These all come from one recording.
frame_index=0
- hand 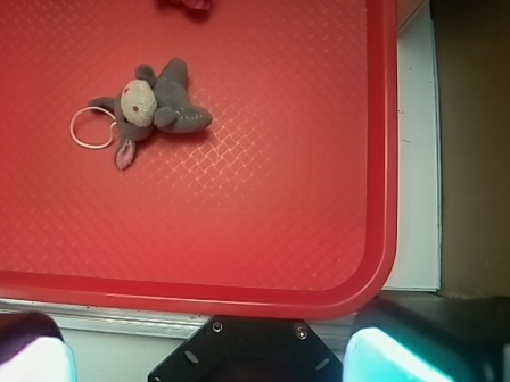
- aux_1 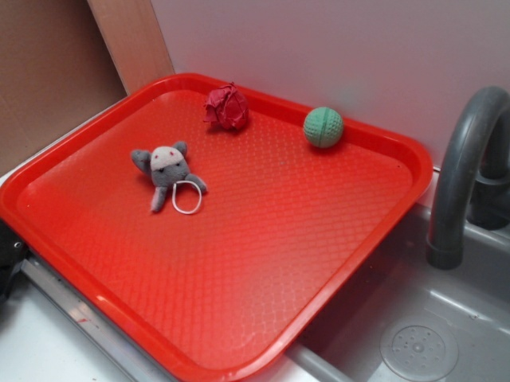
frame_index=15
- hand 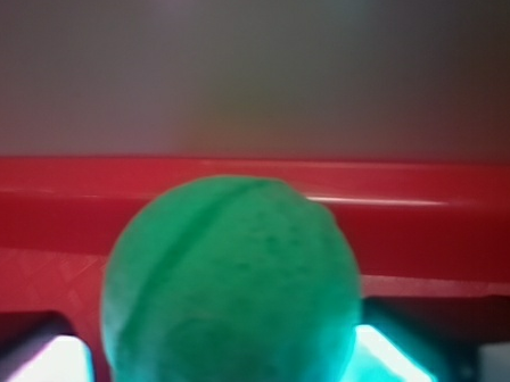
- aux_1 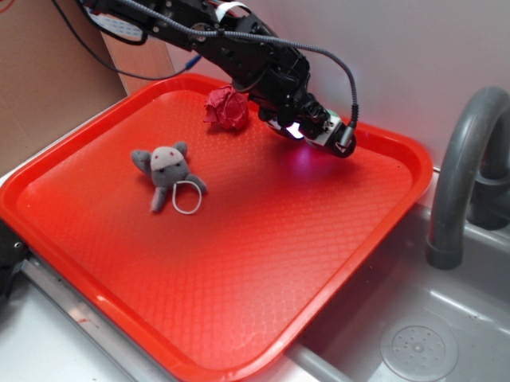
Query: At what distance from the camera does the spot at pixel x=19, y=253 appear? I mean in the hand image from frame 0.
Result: Somewhere near 274 millimeters.
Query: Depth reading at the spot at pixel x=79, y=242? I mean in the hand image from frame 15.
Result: That's 96 millimeters.
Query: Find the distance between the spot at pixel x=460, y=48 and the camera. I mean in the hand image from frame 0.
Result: Maybe 315 millimeters.
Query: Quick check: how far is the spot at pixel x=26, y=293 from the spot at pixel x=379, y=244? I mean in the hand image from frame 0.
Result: About 276 millimeters apart.
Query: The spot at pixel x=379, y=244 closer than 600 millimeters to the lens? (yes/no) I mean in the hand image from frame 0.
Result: Yes
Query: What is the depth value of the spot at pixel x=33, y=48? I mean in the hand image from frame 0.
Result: That's 293 millimeters.
